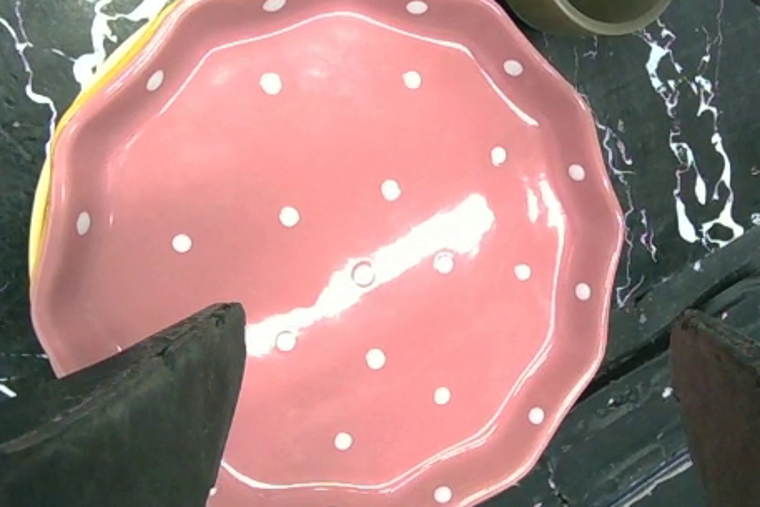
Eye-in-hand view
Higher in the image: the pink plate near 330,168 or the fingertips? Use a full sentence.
In the image, the pink plate near 330,168 appears higher than the fingertips.
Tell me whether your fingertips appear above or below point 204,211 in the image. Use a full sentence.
The fingertips appear below point 204,211 in the image.
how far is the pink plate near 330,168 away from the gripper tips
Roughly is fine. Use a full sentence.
The pink plate near 330,168 lies roughly 109 millimeters from the fingertips.
